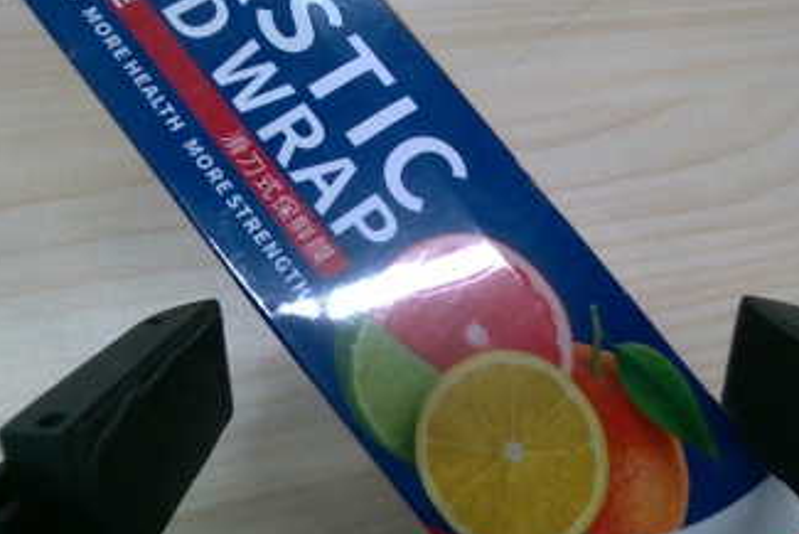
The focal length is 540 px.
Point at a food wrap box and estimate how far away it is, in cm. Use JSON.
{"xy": [519, 399], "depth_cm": 8.5}
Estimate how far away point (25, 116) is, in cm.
13.2
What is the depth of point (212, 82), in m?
0.088
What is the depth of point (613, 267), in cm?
15.1
